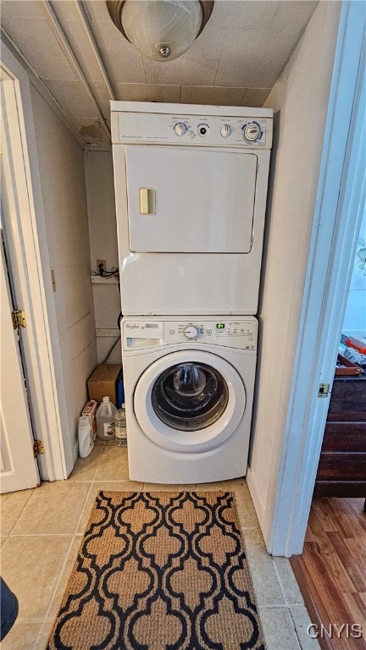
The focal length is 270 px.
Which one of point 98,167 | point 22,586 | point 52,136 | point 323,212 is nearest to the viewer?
point 323,212

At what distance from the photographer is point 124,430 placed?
6.40ft

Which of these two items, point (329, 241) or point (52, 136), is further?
point (52, 136)

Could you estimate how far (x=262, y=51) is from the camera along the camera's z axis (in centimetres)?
109

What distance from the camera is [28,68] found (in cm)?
121

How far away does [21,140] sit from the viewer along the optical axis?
122 centimetres

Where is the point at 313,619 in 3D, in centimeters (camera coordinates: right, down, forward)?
(50, 113, 105)

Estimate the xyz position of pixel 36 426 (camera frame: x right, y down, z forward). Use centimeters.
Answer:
(-84, 58, 156)

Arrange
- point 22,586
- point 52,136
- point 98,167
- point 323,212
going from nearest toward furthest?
point 323,212
point 22,586
point 52,136
point 98,167

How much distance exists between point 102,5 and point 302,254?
3.44 feet

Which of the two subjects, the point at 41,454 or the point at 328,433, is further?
the point at 41,454

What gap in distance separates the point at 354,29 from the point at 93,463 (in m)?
2.27

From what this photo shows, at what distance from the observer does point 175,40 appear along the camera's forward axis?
916mm

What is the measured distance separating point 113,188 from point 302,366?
6.49ft

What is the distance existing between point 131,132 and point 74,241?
0.88 metres

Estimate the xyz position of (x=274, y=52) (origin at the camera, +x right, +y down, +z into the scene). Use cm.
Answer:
(36, -109, 110)

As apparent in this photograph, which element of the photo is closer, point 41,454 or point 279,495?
point 279,495

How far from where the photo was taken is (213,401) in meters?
1.64

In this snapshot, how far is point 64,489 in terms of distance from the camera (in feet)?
5.23

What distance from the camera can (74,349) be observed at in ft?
6.13

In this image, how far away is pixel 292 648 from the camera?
3.16 ft

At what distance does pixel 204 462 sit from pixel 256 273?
3.57ft

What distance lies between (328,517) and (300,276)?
1.34 m
